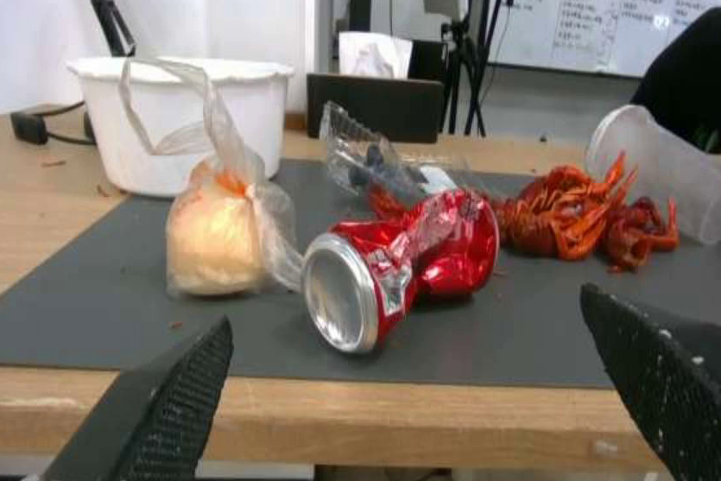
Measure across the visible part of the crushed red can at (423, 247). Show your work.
True size: about 13.2 cm
Edge pixels: (309, 312), (491, 210)
Size in pixels = sqrt((491 - 309)^2 + (312 - 210)^2) = 209 px
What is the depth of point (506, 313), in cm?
29.4
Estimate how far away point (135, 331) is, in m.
0.250
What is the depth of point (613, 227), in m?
0.374
